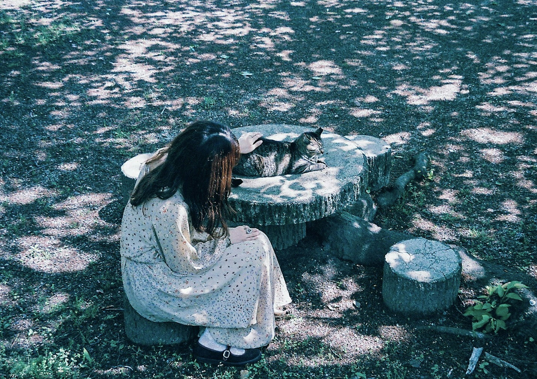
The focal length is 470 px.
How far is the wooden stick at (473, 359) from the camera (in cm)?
335.2
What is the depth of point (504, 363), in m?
3.311
